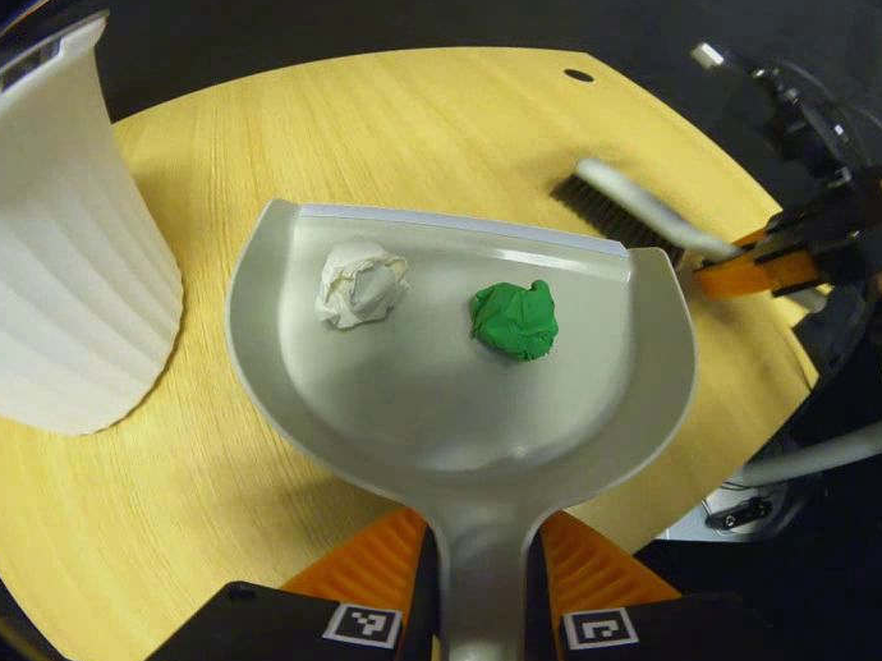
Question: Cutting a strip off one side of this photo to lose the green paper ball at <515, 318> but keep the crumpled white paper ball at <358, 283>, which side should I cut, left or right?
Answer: Right

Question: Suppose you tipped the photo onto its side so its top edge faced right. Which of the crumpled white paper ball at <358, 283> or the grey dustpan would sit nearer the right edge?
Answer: The crumpled white paper ball

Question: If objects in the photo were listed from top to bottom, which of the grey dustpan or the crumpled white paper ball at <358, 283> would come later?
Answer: The grey dustpan

